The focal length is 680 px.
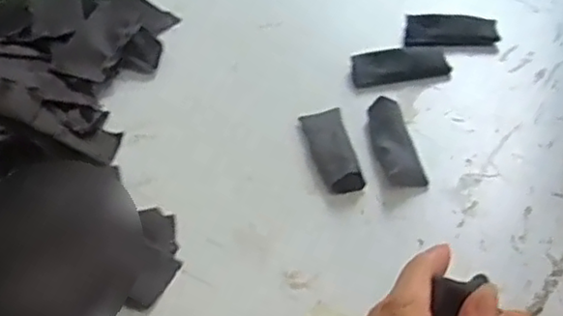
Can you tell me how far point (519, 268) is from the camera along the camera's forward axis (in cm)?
55.2

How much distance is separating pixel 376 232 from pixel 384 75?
205 mm

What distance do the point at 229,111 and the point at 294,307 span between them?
26.1cm

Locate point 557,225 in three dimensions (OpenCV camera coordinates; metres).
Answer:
(0.240, 0.058, 0.572)

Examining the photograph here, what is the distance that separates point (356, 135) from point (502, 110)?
154 mm

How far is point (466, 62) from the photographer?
29.05 inches

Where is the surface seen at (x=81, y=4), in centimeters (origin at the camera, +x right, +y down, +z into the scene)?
(-23.1, -17.8, 83.3)

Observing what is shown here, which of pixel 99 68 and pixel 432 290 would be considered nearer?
pixel 432 290

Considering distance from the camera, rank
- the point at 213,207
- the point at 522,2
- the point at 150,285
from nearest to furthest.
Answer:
the point at 150,285 < the point at 213,207 < the point at 522,2

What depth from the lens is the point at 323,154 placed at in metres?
0.652

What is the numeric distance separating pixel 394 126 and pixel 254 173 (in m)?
0.142

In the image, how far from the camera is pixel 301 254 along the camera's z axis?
1.899 ft

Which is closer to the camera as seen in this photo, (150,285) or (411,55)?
(150,285)

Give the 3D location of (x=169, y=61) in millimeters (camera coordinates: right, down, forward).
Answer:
(-122, -106, 775)

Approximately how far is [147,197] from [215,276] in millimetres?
115

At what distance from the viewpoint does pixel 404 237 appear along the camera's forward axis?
1.918 ft

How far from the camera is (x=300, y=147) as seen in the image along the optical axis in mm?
662

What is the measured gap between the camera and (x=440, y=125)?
67.3 cm

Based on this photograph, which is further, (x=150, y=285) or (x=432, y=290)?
(x=150, y=285)

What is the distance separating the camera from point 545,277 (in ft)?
1.786

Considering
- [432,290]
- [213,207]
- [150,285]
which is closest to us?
[432,290]

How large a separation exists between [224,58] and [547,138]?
36.1 centimetres

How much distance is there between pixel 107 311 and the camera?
550mm
